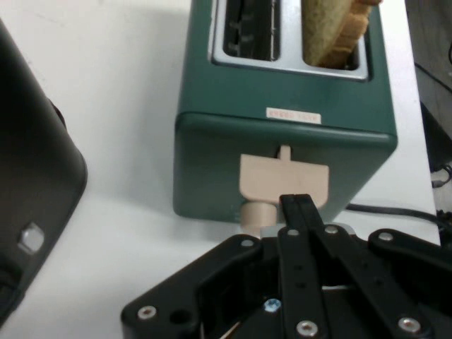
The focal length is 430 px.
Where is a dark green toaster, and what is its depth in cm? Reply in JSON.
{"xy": [219, 162], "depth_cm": 27.0}
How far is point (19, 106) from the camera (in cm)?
25.0
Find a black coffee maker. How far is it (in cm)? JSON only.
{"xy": [28, 177], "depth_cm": 28.4}
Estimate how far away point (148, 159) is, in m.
0.41
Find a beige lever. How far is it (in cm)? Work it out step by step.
Position in the image: (272, 177)
Edge pixels: (239, 191), (328, 187)
Apparent size = √((328 − 239)² + (191 − 187)²) = 89 px
True size ≈ 5.1 cm
Distance from the camera = focal length × true size / apparent size = 430 × 5.1 / 89 = 24.6 cm
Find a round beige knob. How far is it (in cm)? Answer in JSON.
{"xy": [253, 214], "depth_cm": 23.3}
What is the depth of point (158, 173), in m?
0.40
